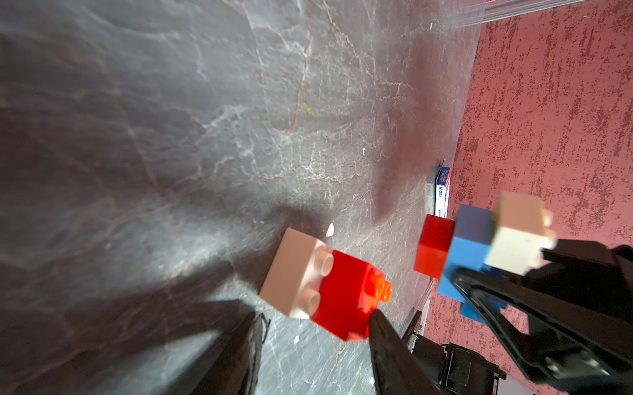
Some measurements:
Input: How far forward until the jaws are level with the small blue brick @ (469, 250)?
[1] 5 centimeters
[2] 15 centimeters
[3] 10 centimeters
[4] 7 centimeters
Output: 1
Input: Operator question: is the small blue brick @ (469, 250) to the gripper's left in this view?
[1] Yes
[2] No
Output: 2
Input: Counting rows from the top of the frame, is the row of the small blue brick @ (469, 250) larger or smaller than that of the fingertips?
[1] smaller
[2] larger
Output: 1
